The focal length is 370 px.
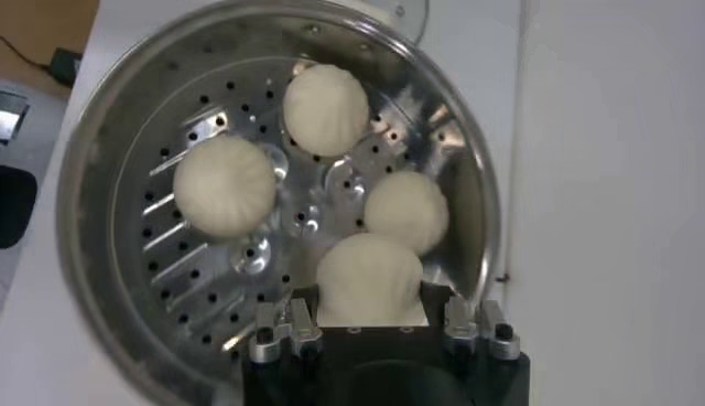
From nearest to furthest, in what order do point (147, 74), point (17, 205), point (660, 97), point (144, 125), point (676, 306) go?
point (147, 74), point (144, 125), point (676, 306), point (660, 97), point (17, 205)

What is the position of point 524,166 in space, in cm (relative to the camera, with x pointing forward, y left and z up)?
(54.5, -25.2, 6.2)

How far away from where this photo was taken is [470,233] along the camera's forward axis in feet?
0.931

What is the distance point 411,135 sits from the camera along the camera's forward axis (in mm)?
331

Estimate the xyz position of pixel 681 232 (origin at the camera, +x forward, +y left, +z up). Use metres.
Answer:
(0.345, -0.309, -0.024)

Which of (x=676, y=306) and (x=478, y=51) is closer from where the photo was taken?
(x=676, y=306)

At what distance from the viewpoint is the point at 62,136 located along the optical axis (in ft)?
1.293

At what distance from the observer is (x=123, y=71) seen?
0.216 m

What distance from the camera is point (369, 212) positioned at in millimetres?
308

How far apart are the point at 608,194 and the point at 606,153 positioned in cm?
5.1

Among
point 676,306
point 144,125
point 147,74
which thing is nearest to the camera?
point 147,74

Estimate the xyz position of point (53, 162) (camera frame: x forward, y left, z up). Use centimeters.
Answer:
(38.6, 32.4, 4.7)

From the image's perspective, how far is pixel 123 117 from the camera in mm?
244

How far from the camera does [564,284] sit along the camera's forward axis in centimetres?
43.4

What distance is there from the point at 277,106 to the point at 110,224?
0.156 metres

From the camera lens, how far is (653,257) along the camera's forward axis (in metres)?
0.359

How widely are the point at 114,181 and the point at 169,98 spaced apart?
0.249 feet

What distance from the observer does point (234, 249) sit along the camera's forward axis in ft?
0.939

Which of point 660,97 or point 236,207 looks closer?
point 236,207

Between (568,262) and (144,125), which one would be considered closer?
(144,125)

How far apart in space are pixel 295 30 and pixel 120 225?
196 mm

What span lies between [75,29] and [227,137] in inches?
45.69

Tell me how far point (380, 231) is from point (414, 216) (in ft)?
0.101
